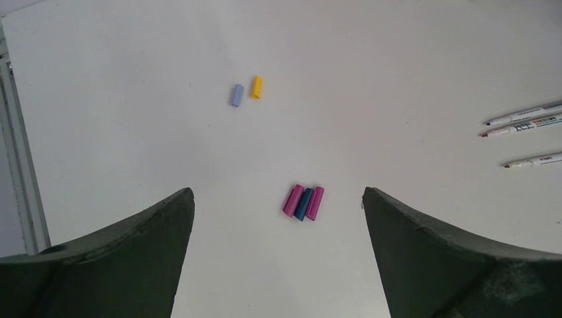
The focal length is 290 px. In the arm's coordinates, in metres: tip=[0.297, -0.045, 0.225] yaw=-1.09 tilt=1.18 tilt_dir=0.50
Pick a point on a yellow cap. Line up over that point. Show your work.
Yellow cap: pixel (256, 87)
Where the gripper would land: (287, 225)
Error right in the image ≈ -0.041 m
Error up in the image ≈ 0.189 m
Image right, in the arm's axes = (cos(yaw), sin(yaw)) = (cos(-1.09), sin(-1.09)) = (0.462, -0.887)
Image up, in the arm's axes = (-sin(yaw), cos(yaw)) = (0.887, 0.462)
Move = error right × image right + error up × image up = -0.041 × (0.462, -0.887) + 0.189 × (0.887, 0.462) = (0.149, 0.124) m
New position = tip + move = (0.297, -0.045) + (0.149, 0.124) = (0.446, 0.079) m
Distance to move = √(0.149² + 0.124²) = 0.194 m
Lined up before moving (within 0.02 m)? 0.194 ≥ 0.02, so no
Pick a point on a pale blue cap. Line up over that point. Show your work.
Pale blue cap: pixel (236, 95)
Where the gripper would land: (287, 225)
Error right in the image ≈ -0.070 m
Error up in the image ≈ 0.177 m
Image right, in the arm's axes = (cos(yaw), sin(yaw)) = (cos(-1.09), sin(-1.09)) = (0.462, -0.887)
Image up, in the arm's axes = (-sin(yaw), cos(yaw)) = (0.887, 0.462)
Move = error right × image right + error up × image up = -0.070 × (0.462, -0.887) + 0.177 × (0.887, 0.462) = (0.125, 0.144) m
New position = tip + move = (0.297, -0.045) + (0.125, 0.144) = (0.422, 0.099) m
Distance to move = √(0.125² + 0.144²) = 0.191 m
Lined up before moving (within 0.02 m)? 0.191 ≥ 0.02, so no
